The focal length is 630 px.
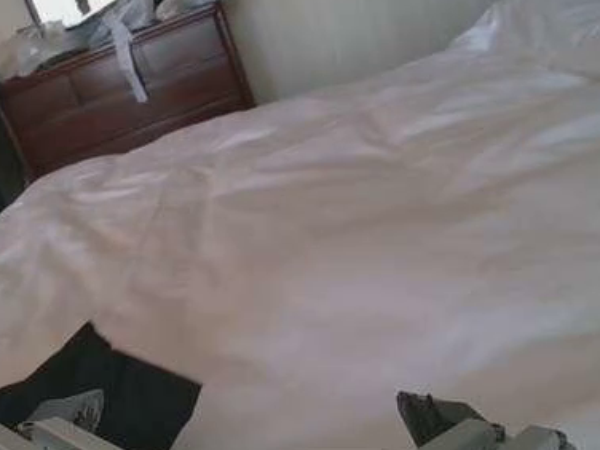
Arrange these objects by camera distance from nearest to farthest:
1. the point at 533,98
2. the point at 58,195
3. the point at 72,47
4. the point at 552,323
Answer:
the point at 552,323
the point at 533,98
the point at 58,195
the point at 72,47

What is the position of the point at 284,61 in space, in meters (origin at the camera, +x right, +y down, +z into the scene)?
(-0.088, -0.859, 3.361)

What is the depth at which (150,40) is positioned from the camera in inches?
110.20

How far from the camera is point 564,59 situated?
1004mm

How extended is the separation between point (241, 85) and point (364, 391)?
2615 mm

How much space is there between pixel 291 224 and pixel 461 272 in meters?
0.252

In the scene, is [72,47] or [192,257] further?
[72,47]

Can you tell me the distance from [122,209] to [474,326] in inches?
28.40

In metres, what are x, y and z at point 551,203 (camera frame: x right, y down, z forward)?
(0.211, -0.017, 0.560)

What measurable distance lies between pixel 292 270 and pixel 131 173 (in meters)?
0.788

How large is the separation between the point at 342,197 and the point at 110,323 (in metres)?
0.312

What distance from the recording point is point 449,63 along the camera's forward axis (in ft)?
4.527

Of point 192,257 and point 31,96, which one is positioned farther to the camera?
point 31,96

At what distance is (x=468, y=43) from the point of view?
4.880ft

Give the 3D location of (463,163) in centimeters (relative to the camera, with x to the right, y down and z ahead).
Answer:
(17.8, -6.7, 72.2)

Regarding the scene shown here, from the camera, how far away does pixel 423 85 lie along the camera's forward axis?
121.6 cm

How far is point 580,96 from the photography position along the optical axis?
0.793 m

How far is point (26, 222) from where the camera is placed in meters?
1.137

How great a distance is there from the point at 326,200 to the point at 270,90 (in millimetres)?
2731

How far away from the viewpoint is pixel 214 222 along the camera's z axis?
80.8cm

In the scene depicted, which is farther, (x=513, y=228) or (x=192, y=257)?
(x=192, y=257)

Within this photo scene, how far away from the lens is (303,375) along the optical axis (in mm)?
450

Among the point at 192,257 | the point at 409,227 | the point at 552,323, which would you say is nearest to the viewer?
the point at 552,323
